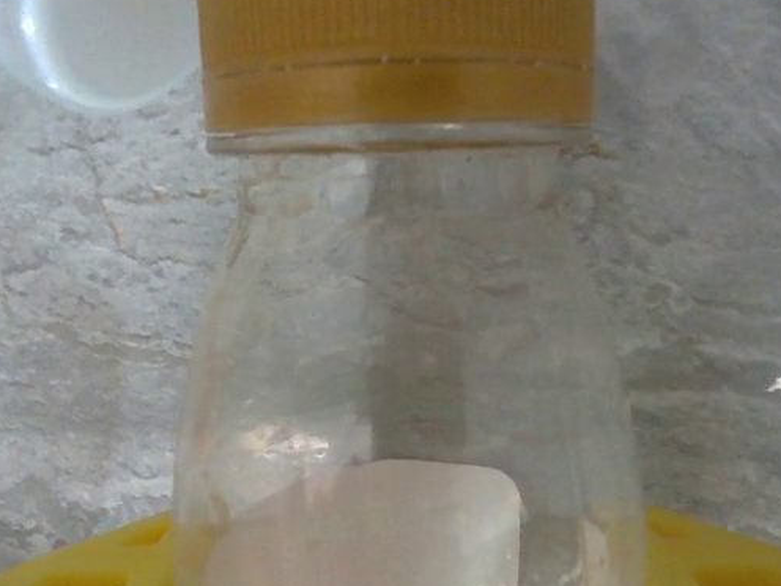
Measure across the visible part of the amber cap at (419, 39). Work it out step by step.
Actual size ~ 4.1 cm
Endpoints: (200, 39), (594, 39)
Apparent size = 594 - 200 = 394 px
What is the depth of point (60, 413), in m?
0.12
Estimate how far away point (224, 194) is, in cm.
10.3
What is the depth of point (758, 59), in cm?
8.2
